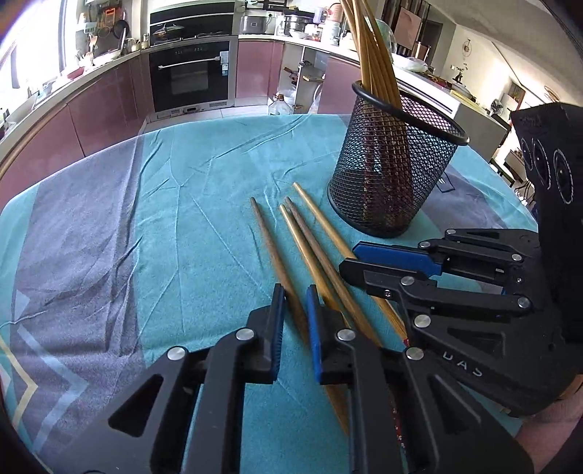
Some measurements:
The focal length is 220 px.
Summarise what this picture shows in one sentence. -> A black gripper reaches over thin wooden sticks lying on a blue and grey patterned surface, next to a black mesh cup holding more sticks, with a kitchen behind.
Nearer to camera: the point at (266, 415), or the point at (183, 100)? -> The point at (266, 415).
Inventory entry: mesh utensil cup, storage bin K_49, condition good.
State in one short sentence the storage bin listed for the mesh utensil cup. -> The storage bin listed is K_49.
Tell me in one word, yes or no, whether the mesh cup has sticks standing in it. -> Yes
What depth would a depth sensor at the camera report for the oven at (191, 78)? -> 5.3 ft.
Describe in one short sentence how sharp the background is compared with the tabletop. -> The background is somewhat softer than the tabletop, which looks fairly sharp.
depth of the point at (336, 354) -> 0.2 ft.
